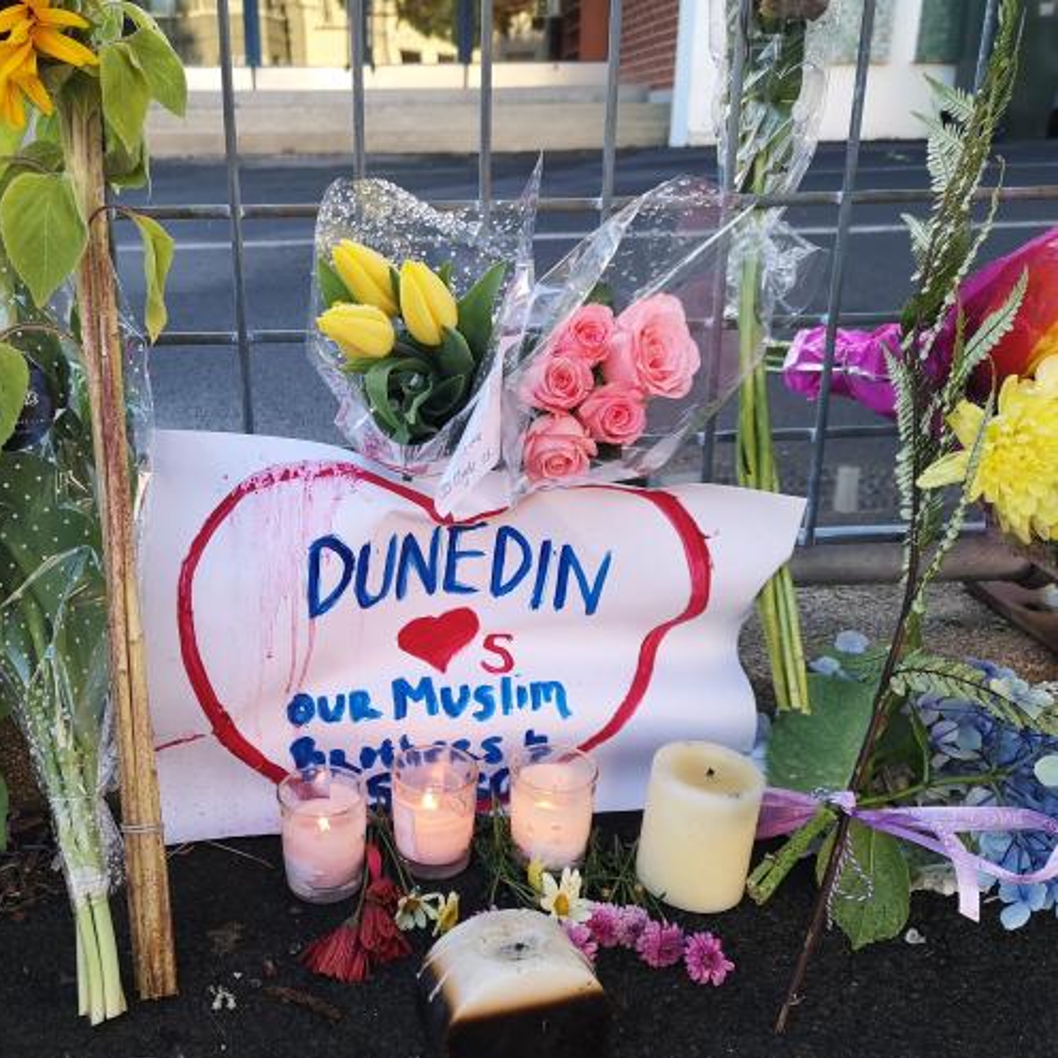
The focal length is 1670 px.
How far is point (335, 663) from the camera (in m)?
1.104
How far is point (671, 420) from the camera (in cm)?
106.6
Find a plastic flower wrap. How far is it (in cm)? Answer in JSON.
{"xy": [18, 537], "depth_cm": 99.1}
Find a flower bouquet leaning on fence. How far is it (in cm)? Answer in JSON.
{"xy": [631, 341], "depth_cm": 101.7}
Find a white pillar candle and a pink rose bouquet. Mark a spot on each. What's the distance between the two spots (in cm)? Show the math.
White pillar candle: at (699, 827), depth ≈ 103.7 cm
Pink rose bouquet: at (601, 384), depth ≈ 103.7 cm
Gap in the image plane ≈ 28.2 cm
Depth gap = 103.7 − 103.7 = 0.0 cm
Straight-line distance = √(gap in the image plane² + depth gap²) = √(28.2² + 0.0²) = 28.2 cm
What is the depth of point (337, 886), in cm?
106.9
